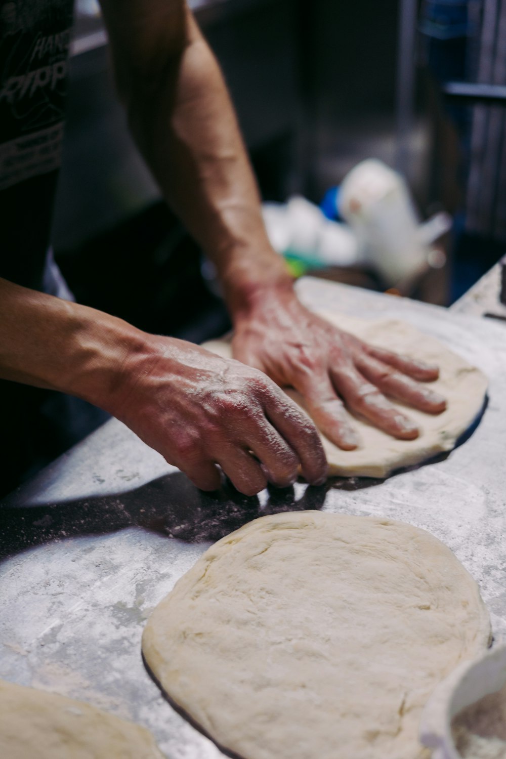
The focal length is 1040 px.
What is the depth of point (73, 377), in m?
0.786
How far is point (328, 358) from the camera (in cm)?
88.7
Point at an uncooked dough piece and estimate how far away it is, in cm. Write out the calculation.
Position in the image: (431, 428)
Edges: (203, 346), (481, 405)
Apparent size = √((481 - 203)² + (405 - 346)²) = 284 px
True size ≈ 23.5 cm
Distance = focal length · true size / apparent size = 1040 · 23.5 / 284 = 86.1 cm
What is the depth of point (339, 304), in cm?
103.4
